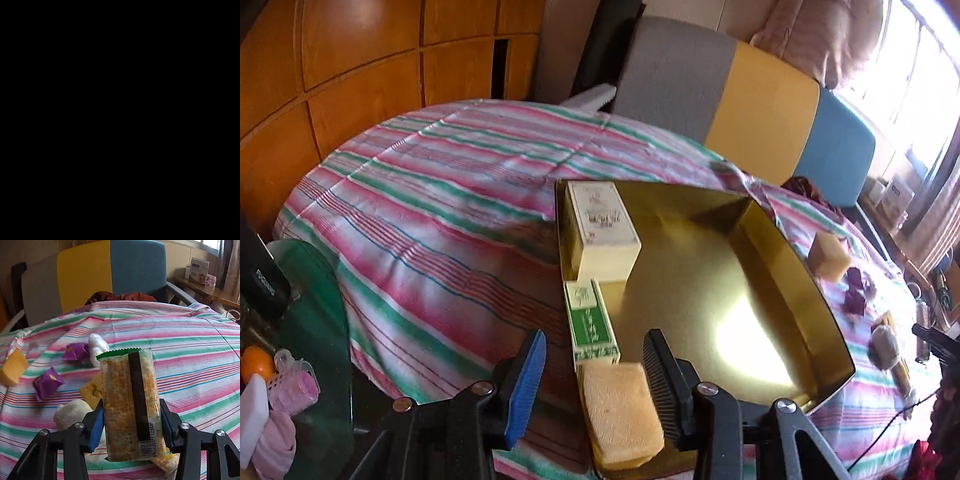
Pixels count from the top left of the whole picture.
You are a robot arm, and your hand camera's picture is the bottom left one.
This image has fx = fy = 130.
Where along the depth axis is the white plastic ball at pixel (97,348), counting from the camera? approx. 227 mm
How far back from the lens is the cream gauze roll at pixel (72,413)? approx. 137 mm
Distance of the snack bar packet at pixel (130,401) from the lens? approx. 96 mm
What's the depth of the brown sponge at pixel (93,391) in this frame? approx. 168 mm
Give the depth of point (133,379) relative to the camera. approx. 102 mm
